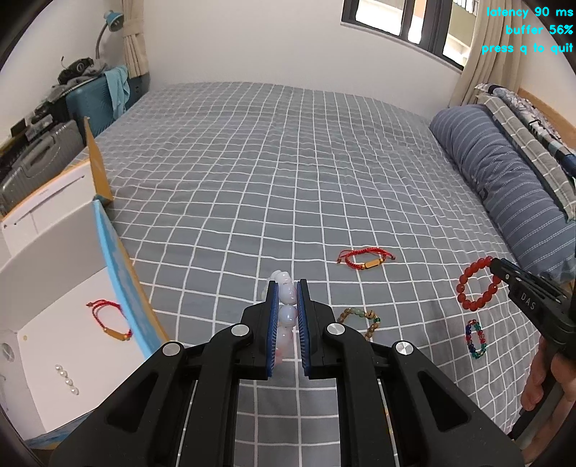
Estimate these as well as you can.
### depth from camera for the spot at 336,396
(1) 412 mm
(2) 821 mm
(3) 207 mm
(3)

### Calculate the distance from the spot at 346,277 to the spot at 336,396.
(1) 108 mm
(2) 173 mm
(2)

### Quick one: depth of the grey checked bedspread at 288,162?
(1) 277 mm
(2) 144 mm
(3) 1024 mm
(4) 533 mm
(4)

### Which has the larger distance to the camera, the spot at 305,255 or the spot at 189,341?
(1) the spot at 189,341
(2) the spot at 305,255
(2)

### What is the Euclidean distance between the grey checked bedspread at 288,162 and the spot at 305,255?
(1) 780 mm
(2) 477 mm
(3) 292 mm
(3)

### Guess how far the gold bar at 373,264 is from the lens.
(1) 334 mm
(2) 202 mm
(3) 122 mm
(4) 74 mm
(1)

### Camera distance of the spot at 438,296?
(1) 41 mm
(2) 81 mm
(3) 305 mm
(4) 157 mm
(3)

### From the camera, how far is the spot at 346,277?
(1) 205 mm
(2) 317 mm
(2)

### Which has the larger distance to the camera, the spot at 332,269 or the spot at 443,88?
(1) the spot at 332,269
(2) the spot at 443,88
(2)

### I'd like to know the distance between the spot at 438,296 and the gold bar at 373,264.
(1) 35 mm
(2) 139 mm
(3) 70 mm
(2)

